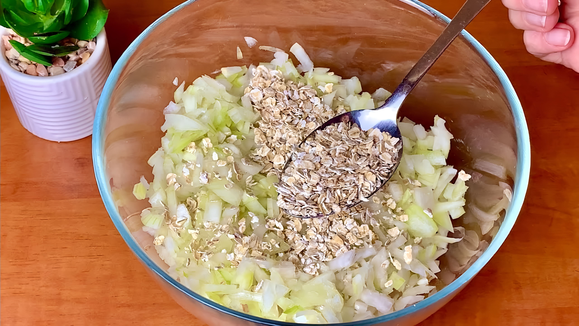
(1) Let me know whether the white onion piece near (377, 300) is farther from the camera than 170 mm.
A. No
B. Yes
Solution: B
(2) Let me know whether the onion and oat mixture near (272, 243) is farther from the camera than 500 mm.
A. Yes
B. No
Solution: B
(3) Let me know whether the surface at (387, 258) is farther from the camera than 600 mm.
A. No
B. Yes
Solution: A
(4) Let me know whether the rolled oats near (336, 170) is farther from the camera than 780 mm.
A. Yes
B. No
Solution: B
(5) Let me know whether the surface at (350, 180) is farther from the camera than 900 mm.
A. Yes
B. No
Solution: B
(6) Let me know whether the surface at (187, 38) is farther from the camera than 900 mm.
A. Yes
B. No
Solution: B
